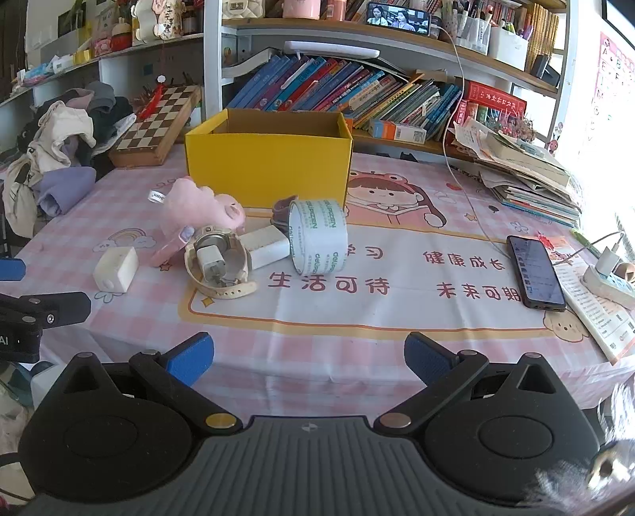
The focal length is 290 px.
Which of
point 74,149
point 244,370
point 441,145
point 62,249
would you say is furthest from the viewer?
point 441,145

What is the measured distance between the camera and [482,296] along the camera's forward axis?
32.2 centimetres

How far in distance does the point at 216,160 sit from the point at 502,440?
0.42 m

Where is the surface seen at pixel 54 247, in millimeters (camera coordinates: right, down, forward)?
(-398, -27, 342)

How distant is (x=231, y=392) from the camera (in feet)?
0.85

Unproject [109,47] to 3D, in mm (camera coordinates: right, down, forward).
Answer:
(-591, -652, 555)

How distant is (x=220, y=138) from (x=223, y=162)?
0.116 feet

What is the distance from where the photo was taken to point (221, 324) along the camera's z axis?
272 mm

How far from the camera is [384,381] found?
237 mm

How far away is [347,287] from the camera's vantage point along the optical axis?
1.055 feet

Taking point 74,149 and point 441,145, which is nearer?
point 74,149

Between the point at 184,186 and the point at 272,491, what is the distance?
0.34m

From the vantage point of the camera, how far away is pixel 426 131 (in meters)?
0.67

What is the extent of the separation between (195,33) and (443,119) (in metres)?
0.72

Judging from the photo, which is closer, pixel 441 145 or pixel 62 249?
pixel 62 249

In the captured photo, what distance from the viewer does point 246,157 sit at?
1.254 ft

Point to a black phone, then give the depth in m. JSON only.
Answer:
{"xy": [535, 273], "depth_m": 0.340}

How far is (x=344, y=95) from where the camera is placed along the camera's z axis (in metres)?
0.68
